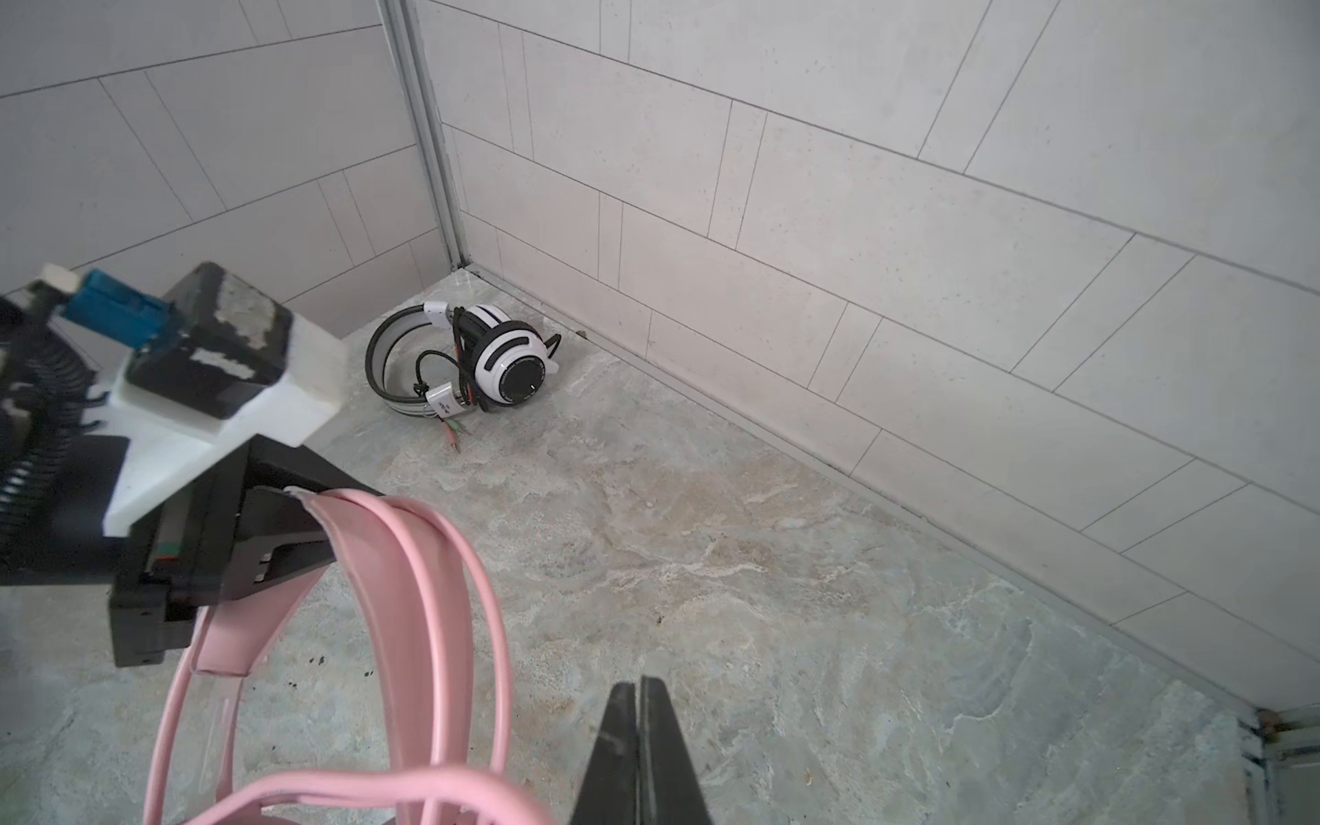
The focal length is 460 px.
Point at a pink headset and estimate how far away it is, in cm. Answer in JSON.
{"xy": [401, 551], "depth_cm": 18.8}
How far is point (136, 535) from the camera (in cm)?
16.7
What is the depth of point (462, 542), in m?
0.203
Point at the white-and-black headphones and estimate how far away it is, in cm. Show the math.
Position in the image: (502, 356)
Opposite edges: (458, 413), (465, 308)
Size in the image = √((465 − 458)² + (413 − 308)²) = 105 px
True size ≈ 12.7 cm
Distance from the camera = focal length × true size ÷ size in the image = 460 × 12.7 ÷ 105 = 55.6 cm
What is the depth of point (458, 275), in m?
0.788
